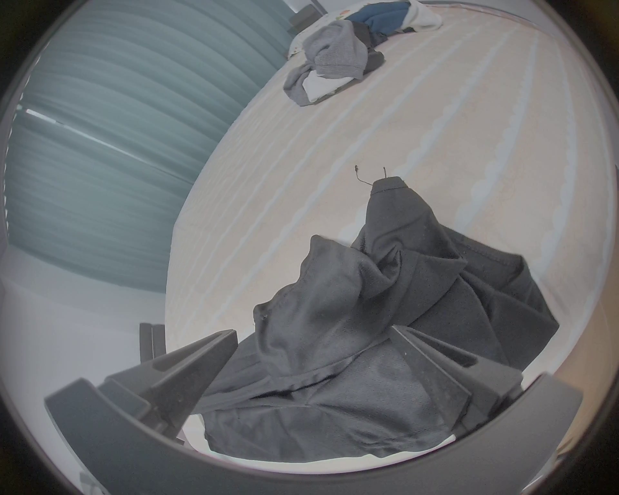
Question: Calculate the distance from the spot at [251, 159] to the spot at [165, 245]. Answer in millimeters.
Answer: 1812 mm

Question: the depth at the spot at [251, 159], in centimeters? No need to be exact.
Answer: 40 cm

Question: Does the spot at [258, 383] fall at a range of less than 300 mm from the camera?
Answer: yes

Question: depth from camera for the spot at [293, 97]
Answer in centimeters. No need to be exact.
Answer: 33 cm

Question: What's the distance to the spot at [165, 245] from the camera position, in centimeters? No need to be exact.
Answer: 150 cm

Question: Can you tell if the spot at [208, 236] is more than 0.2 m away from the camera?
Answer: yes

